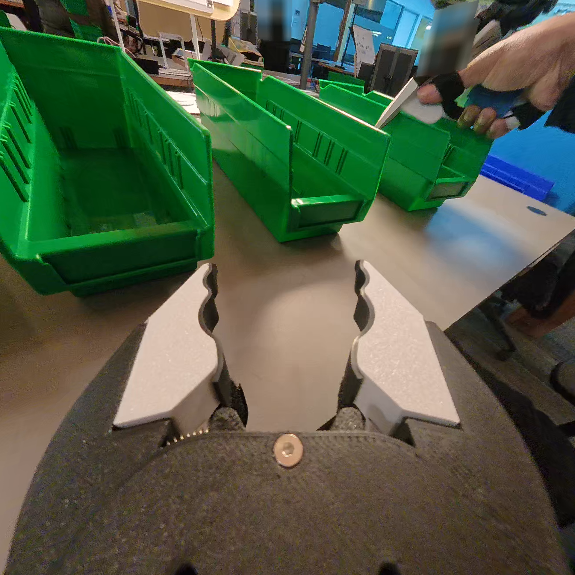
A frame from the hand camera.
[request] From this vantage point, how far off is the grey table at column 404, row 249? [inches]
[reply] Around 11.1 in.
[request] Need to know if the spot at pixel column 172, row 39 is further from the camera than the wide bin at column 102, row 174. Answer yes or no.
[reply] Yes.
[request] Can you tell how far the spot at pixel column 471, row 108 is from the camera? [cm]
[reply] Around 30.0 cm.
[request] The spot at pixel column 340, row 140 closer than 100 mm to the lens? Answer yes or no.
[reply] No.
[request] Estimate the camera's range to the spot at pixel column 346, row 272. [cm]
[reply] Around 23.4 cm.
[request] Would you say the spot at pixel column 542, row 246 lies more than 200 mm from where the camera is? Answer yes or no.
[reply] Yes.
